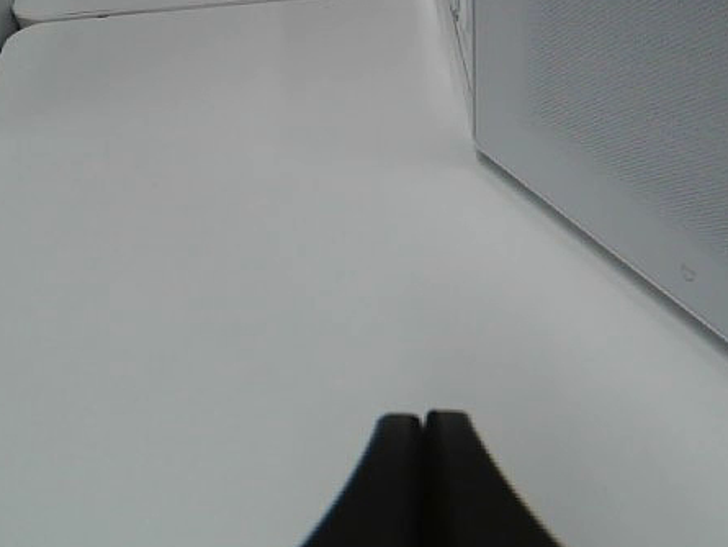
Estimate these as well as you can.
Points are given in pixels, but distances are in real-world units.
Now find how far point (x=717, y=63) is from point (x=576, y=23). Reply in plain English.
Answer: I get 84 mm.
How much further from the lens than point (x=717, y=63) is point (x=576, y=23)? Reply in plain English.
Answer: Around 64 mm deeper.
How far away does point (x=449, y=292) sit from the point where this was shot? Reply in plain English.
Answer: Approximately 457 mm.
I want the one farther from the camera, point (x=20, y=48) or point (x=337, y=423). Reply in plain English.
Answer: I think point (x=20, y=48).
